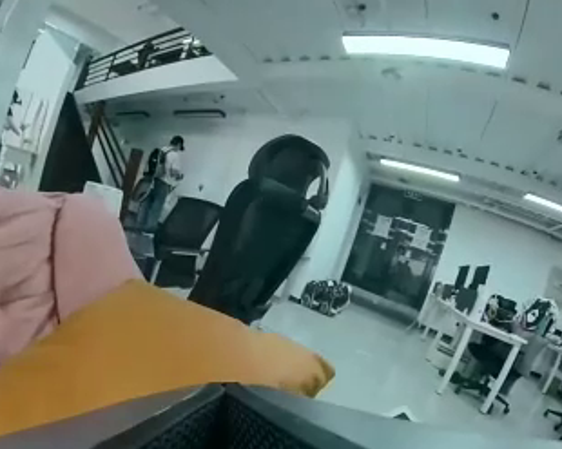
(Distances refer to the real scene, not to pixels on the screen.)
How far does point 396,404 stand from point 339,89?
347.5 cm

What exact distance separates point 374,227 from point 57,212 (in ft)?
17.624

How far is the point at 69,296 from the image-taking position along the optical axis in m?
0.413

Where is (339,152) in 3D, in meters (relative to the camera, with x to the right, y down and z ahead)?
(0.867, -1.037, 4.014)

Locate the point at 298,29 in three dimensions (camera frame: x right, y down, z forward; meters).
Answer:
(0.241, -1.937, 2.494)

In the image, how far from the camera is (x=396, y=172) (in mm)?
5223

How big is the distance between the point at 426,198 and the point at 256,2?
4.401 meters

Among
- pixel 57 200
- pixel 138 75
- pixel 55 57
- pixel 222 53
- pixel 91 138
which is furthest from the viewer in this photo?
pixel 91 138

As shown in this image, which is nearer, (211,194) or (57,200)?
(57,200)

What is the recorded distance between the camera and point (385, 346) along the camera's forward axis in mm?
3276

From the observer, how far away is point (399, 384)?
2.316 meters

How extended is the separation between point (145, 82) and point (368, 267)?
5.276 meters

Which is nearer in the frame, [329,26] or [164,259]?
[164,259]

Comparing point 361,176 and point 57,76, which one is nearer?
point 57,76

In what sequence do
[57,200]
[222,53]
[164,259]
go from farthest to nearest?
1. [222,53]
2. [164,259]
3. [57,200]

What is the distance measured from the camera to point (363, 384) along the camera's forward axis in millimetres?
2137

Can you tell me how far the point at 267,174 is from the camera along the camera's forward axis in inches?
26.82

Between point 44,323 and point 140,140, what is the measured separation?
226.76 inches

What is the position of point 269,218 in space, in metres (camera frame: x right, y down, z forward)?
(-0.029, -0.016, 0.688)

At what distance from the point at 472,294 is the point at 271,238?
283.2 centimetres

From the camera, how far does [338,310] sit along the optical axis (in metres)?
3.992

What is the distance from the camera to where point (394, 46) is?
185.9cm

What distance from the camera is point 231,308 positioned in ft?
2.650
